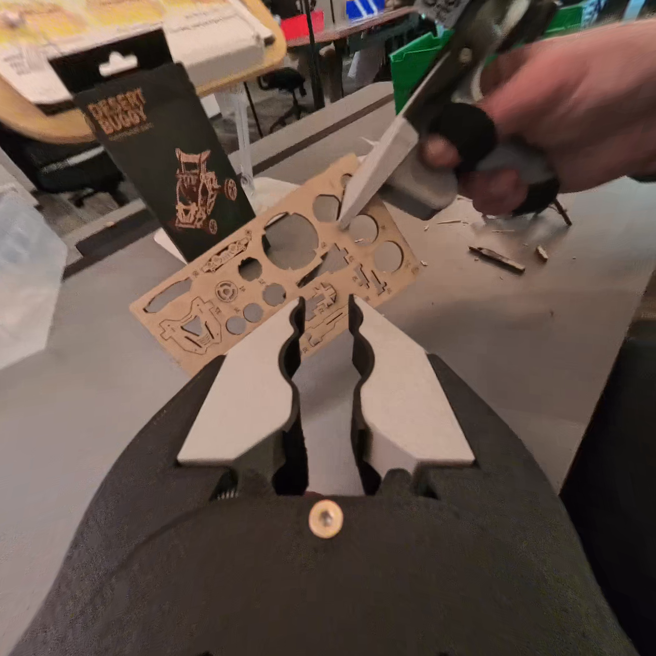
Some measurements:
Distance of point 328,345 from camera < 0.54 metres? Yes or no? yes
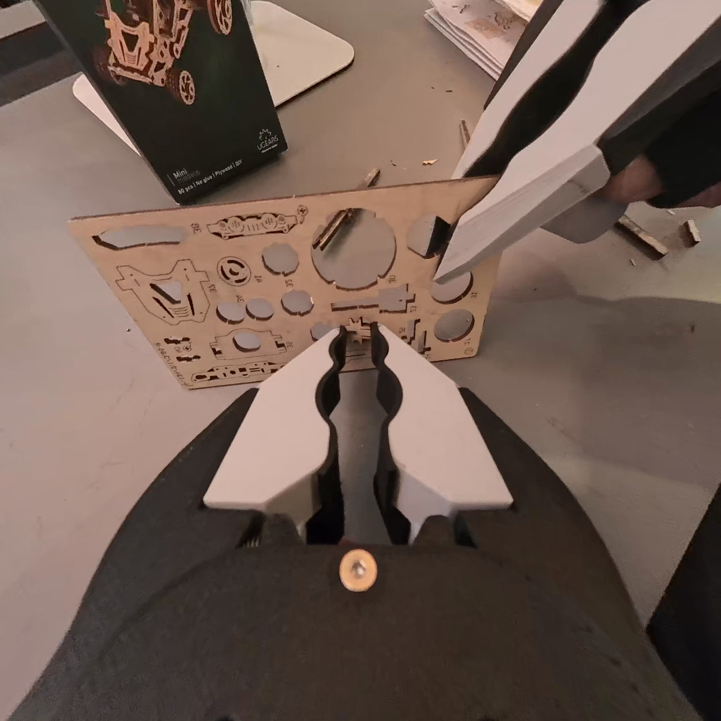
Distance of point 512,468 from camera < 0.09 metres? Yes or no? yes
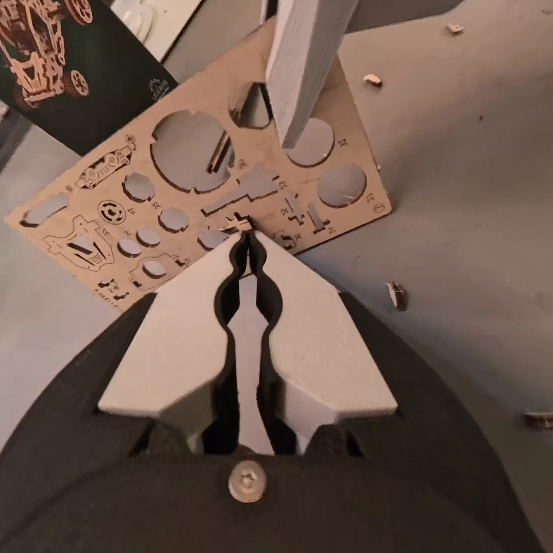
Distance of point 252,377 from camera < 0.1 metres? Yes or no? no
